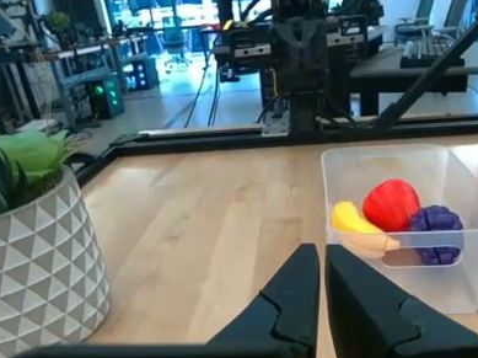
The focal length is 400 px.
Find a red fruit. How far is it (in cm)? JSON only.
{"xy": [391, 203], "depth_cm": 40.8}
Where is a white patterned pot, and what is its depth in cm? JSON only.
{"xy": [1, 282], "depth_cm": 27.1}
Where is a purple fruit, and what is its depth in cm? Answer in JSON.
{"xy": [435, 218], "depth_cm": 36.9}
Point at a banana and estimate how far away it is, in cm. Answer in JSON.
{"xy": [366, 241], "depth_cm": 29.9}
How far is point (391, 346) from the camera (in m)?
0.059
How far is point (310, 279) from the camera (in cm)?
8.2
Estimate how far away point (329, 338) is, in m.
0.311
